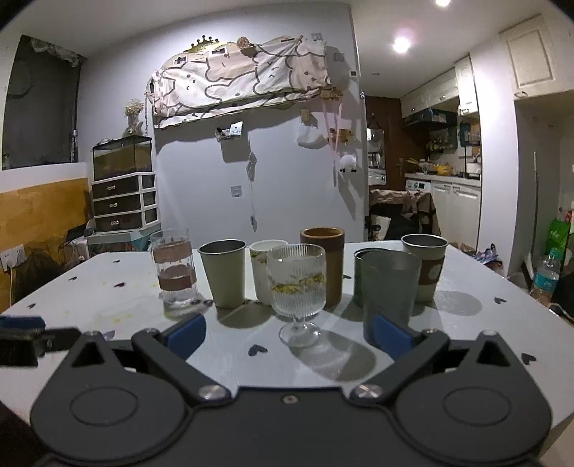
Operator: Where along the depth axis is pixel [483, 297], counting from the camera? Use m. Digits only.
Robot: 0.38
Operator: How much farther from the camera is pixel [351, 231] than pixel [273, 314]? Use m. Digits only.
Robot: 0.94
Operator: Pixel [191, 64] is how far from pixel [84, 197]? Use m. Digits only.
Robot: 1.01
Operator: Please tell me the depth of pixel [191, 64] as seen from the camera. Use m. Digits only.
Robot: 1.09
